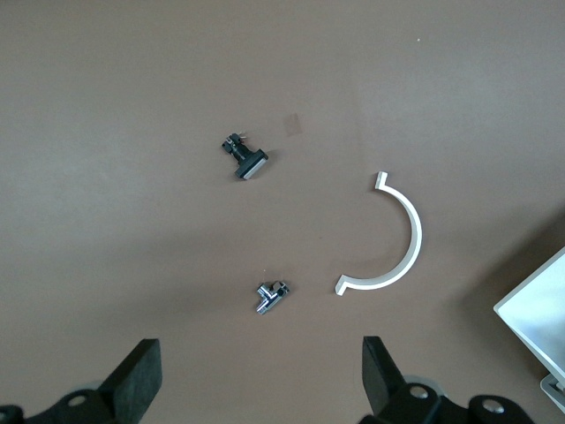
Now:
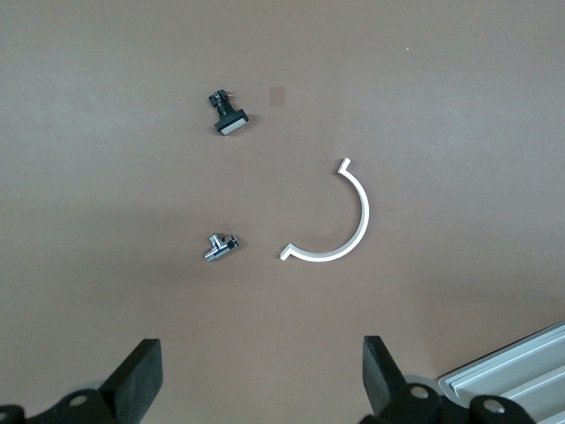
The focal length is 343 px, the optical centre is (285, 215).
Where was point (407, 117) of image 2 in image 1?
[436, 112]
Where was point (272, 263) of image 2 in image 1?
[328, 300]
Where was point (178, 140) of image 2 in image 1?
[200, 197]
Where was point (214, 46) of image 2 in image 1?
[215, 90]
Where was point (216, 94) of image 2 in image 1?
[229, 139]
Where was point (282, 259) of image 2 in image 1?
[339, 294]
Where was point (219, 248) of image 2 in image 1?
[270, 299]
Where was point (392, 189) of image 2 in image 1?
[438, 191]
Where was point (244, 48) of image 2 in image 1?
[246, 84]
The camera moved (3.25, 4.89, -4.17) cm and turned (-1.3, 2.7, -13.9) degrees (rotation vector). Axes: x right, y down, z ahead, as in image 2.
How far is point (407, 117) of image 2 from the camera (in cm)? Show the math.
Match in image 1: (436, 112)
Lens distortion: small
With the camera's turn undone = (436, 112) rotated by (1.3, -2.7, 13.9) degrees = (439, 143)
Disparity in x = 439 - 407 = 32 px
Pixels from centre = 439 - 285 = 154 px
Depth = (focal length × move right - pixels from centre × move ahead) / disparity = (343 × 3.25 - 154 × (-4.17)) / 32 = (1114.75 - (-642.18)) / 32 = 1756.93 / 32 = 54.9 cm
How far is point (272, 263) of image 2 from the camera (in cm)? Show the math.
Match in image 1: (328, 300)
Lens distortion: small
With the camera's turn undone = (328, 300) rotated by (1.3, -2.7, 13.9) degrees = (291, 297)
Disparity in y = 297 - 263 = 34 px
Pixels from centre = 297 - 215 = 82 px
Depth = (focal length × move down - pixels from centre × move ahead) / disparity = (343 × 4.89 - 82 × (-4.17)) / 34 = (1677.27 - (-341.94)) / 34 = 2019.21 / 34 = 59.4 cm
